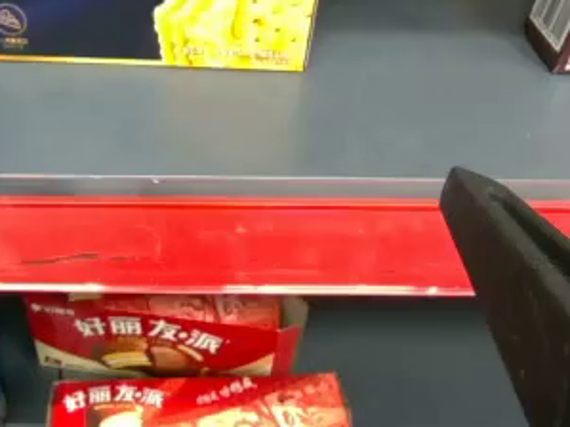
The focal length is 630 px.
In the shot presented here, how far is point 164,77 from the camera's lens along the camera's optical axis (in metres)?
0.311

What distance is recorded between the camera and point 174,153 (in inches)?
10.69

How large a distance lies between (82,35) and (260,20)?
8.8 centimetres

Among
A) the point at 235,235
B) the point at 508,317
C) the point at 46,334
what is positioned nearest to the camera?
the point at 508,317

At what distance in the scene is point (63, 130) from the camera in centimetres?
27.1

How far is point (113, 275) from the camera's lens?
0.847ft

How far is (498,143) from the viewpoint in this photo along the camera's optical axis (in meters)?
0.307

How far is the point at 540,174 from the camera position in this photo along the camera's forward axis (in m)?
0.293

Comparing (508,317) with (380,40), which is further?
(380,40)

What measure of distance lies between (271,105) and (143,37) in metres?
0.072

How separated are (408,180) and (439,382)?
483 mm

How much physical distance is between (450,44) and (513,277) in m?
0.284

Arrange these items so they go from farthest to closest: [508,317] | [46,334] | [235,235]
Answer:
[46,334]
[235,235]
[508,317]

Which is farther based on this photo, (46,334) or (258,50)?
(46,334)

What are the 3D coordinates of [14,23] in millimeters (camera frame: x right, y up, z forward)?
(-132, 94, 288)

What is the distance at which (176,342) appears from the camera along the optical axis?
596 millimetres

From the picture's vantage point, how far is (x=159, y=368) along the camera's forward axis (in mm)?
621

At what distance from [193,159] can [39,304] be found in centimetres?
37.1

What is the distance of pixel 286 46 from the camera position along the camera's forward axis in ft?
1.054

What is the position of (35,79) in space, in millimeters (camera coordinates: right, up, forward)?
(-124, 67, 295)

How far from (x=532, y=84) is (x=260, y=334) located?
33.5cm

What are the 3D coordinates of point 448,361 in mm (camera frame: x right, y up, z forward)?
(171, -159, 726)

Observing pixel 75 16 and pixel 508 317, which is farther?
pixel 75 16
